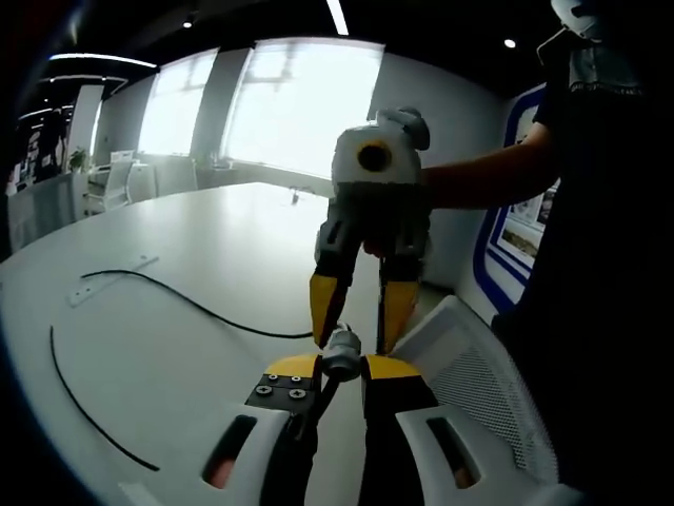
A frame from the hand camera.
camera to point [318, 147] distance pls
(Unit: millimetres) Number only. 2310
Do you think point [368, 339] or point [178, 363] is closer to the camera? point [178, 363]
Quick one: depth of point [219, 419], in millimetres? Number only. 48
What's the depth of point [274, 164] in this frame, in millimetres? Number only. 2478
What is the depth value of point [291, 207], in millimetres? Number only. 1292
